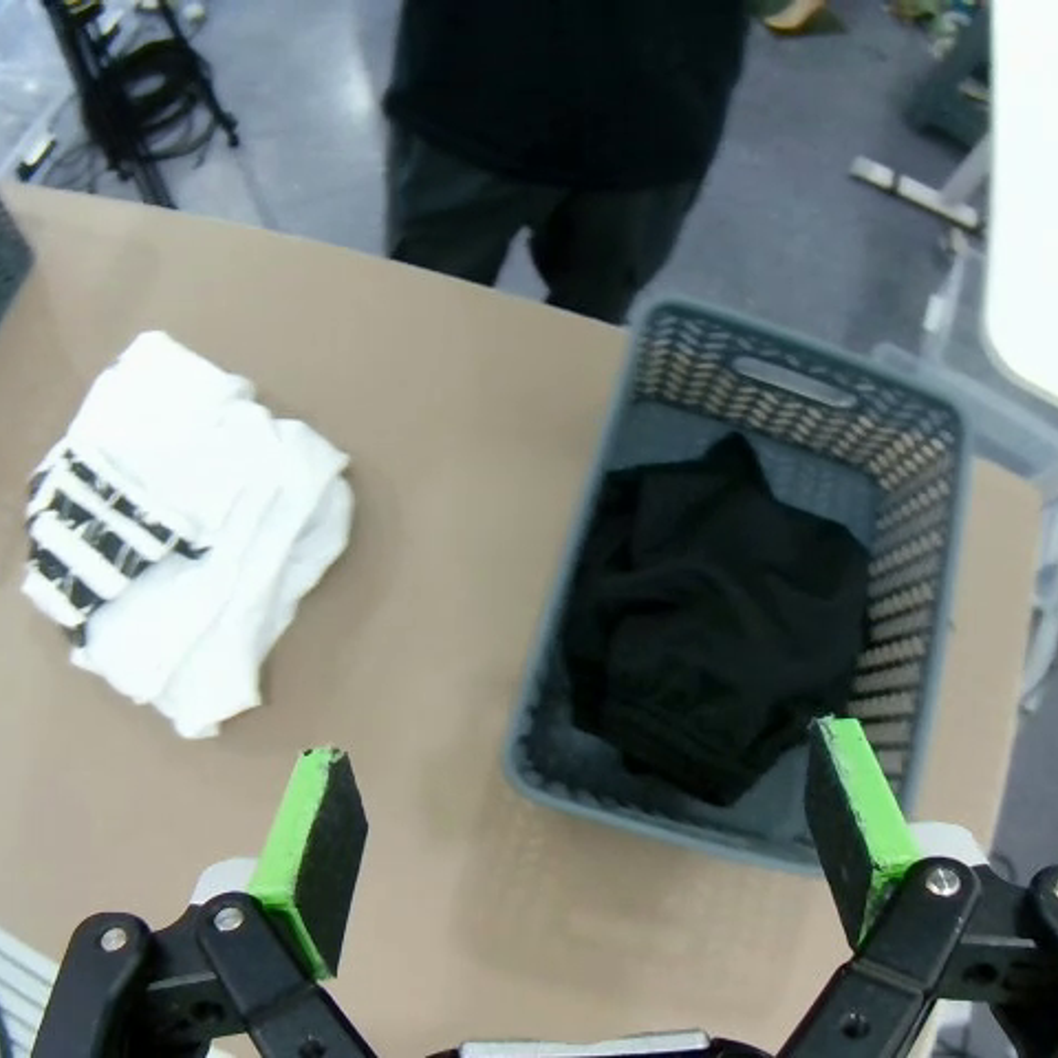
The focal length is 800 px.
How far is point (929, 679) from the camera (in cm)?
42.3
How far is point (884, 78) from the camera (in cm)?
190.7
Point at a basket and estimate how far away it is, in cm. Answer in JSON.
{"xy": [862, 450], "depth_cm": 55.7}
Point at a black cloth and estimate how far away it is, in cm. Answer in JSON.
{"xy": [715, 616], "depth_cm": 40.4}
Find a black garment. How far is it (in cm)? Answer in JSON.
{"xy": [455, 214], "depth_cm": 77.0}
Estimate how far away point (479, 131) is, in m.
0.648
